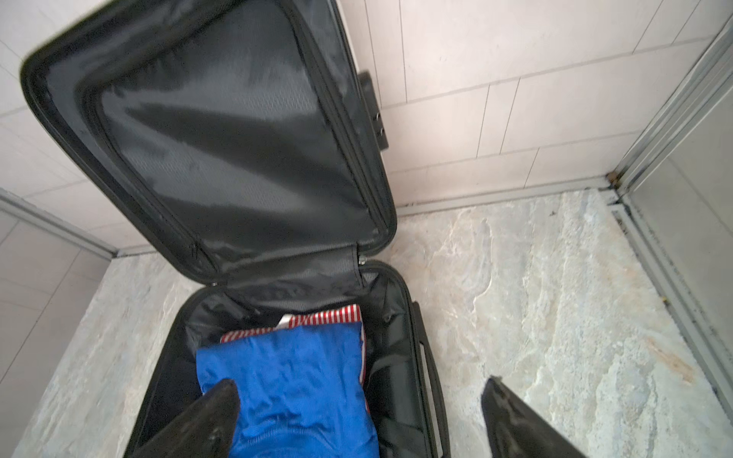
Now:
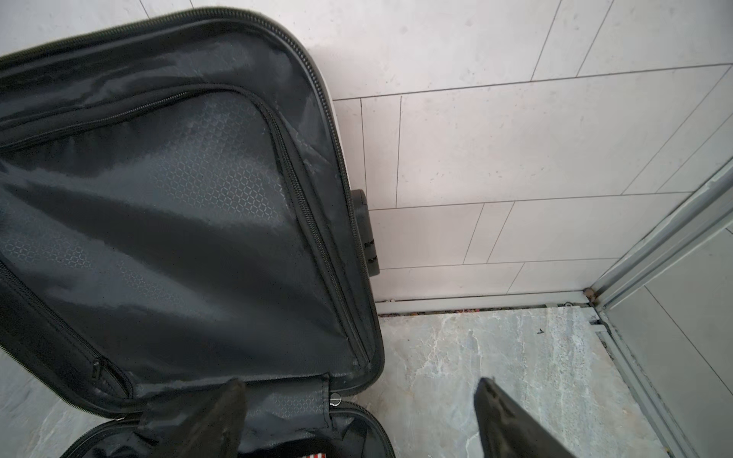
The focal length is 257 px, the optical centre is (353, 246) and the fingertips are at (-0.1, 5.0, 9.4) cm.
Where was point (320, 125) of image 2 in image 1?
[326, 8]
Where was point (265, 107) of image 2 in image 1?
[285, 4]
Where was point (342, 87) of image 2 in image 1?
out of view
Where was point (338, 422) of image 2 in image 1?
[366, 278]
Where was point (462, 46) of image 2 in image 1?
out of view
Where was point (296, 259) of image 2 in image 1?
[321, 137]
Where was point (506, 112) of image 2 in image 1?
out of view
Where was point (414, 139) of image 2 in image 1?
[415, 24]
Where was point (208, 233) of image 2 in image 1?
[258, 125]
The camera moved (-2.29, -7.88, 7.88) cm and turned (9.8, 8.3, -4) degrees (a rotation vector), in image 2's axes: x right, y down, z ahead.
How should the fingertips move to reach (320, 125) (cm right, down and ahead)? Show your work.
In image 1: (326, 8)
Lens distortion: small, but non-square pixels can throw off triangulation
Depth by eye ~ 16.1 cm
Right of the camera ~ -2.1 cm
Down from the camera ~ -7.1 cm
Offset = (right, down, depth) - fingertips = (-2.1, -7.1, 16.1) - (-0.1, 5.0, 9.4) = (-2.0, -12.1, 6.7) cm
If I closed now, would that point be between the fingertips? no
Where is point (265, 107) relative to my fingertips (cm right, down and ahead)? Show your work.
In image 1: (285, 4)
Lens distortion: small, but non-square pixels can throw off triangulation
Depth by eye ~ 16.5 cm
Right of the camera ~ -5.7 cm
Down from the camera ~ -8.4 cm
Offset = (right, down, depth) - fingertips = (-5.7, -8.4, 16.5) - (-0.1, 5.0, 9.4) = (-5.6, -13.4, 7.1) cm
If I closed now, would that point be between the fingertips? no
